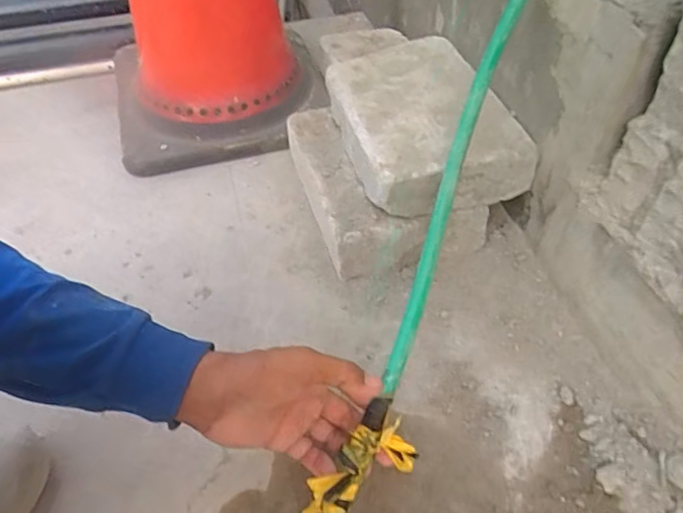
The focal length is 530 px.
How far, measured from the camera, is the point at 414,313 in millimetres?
491

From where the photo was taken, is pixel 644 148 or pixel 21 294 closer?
pixel 21 294

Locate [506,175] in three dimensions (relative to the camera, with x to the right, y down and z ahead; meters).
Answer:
(0.197, -0.096, 0.631)

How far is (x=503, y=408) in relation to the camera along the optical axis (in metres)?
0.563

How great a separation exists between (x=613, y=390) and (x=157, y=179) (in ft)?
2.214

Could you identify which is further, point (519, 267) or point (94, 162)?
point (94, 162)

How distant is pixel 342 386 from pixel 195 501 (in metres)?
0.213

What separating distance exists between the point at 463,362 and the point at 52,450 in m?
0.443

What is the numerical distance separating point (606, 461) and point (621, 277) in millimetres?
178

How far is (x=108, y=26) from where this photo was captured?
3.263ft

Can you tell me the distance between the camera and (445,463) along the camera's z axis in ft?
1.722

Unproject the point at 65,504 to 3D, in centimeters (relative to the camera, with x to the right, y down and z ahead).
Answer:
(-26.6, 23.8, 50.8)

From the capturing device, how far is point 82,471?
52.7 centimetres

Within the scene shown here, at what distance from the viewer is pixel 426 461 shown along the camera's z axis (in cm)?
52.4

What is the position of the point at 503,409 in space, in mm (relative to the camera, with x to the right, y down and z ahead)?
(173, 163, 562)

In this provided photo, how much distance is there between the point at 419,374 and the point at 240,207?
14.03 inches

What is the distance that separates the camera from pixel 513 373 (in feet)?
1.937

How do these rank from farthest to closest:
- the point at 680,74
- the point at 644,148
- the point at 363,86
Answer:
the point at 363,86 → the point at 644,148 → the point at 680,74

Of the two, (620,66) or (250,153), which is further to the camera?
(250,153)

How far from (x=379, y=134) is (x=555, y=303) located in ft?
0.973

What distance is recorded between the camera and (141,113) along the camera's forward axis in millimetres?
864

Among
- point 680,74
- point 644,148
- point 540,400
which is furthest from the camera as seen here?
point 540,400

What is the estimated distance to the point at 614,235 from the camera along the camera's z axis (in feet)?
1.710
